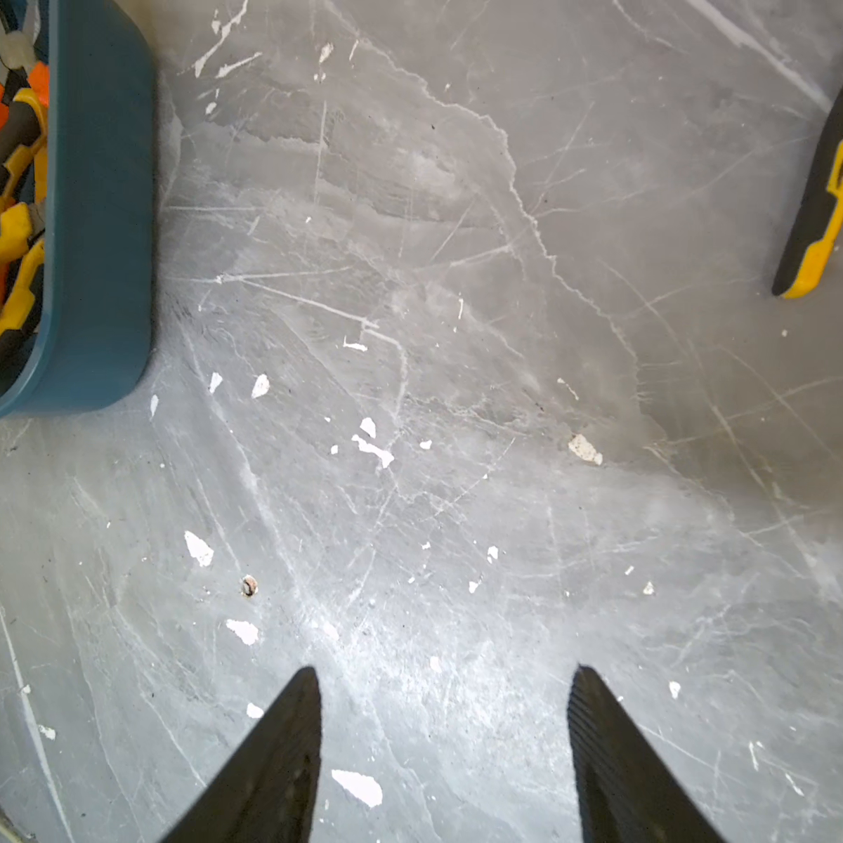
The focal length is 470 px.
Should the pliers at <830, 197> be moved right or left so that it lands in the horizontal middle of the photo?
left
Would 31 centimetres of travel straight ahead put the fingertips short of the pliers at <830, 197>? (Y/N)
N
